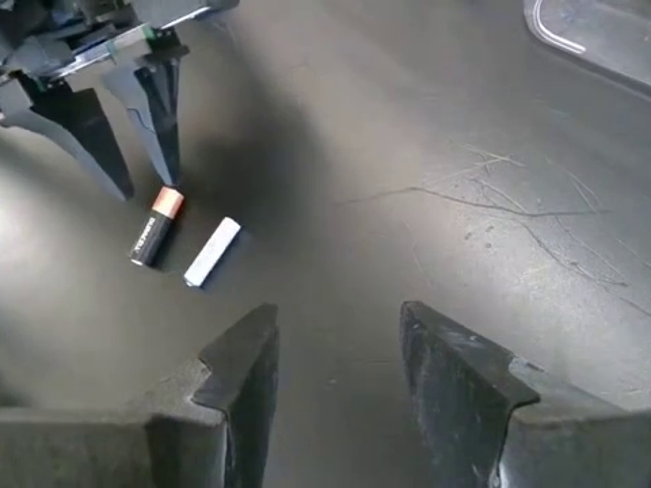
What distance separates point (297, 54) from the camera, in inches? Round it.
approx. 11 inches
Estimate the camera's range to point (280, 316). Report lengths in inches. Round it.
approx. 9 inches
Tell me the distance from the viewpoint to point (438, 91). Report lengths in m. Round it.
approx. 0.24 meters
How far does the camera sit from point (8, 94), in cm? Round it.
approx. 22 centimeters
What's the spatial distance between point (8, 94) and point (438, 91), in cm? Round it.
approx. 23 centimeters
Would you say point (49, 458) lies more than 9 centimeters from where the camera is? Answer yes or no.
no
